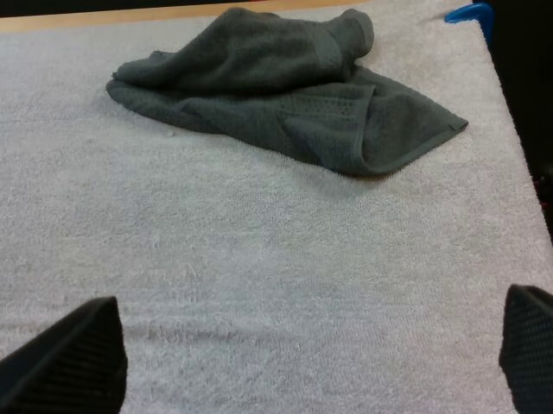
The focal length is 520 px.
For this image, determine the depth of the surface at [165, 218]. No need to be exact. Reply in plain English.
Along the camera's viewing axis, the surface at [165, 218] is 0.44 m out.
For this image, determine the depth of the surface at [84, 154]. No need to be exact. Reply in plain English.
Along the camera's viewing axis, the surface at [84, 154] is 0.51 m out.
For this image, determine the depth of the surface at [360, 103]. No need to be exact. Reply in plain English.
Along the camera's viewing axis, the surface at [360, 103] is 0.48 m out.
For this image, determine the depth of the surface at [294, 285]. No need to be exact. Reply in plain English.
Along the camera's viewing axis, the surface at [294, 285] is 0.39 m out.
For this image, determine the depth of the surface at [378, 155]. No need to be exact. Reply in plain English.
Along the camera's viewing axis, the surface at [378, 155] is 0.45 m out.
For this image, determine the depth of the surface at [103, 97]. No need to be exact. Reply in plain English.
Along the camera's viewing axis, the surface at [103, 97] is 0.57 m out.
